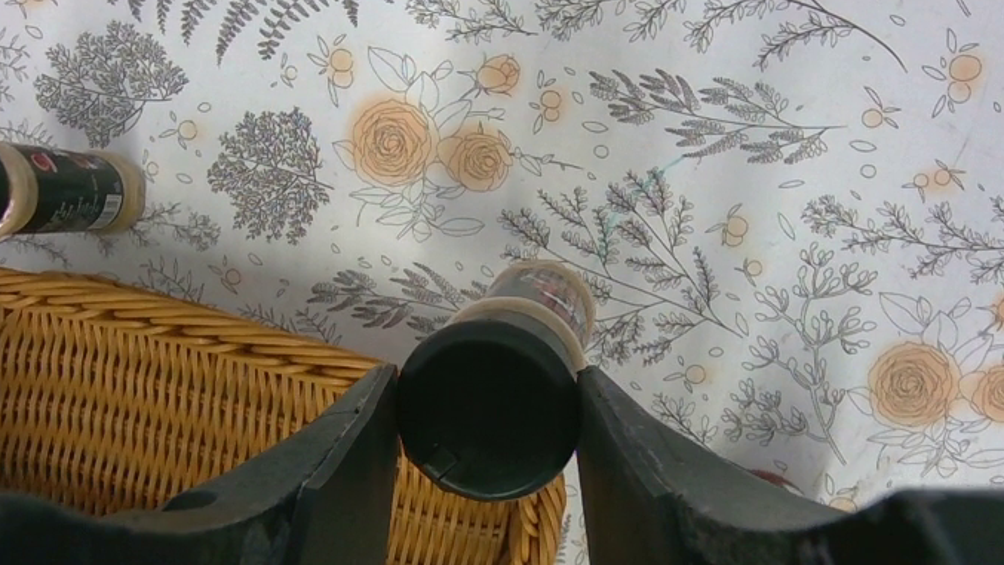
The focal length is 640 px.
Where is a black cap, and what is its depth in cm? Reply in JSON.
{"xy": [487, 383], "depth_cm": 13.3}
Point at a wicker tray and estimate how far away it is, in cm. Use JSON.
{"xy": [2, 349], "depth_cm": 30.9}
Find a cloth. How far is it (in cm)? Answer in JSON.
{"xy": [770, 122], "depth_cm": 28.1}
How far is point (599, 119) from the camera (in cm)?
28.7
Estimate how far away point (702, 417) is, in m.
0.298
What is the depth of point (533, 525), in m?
0.246
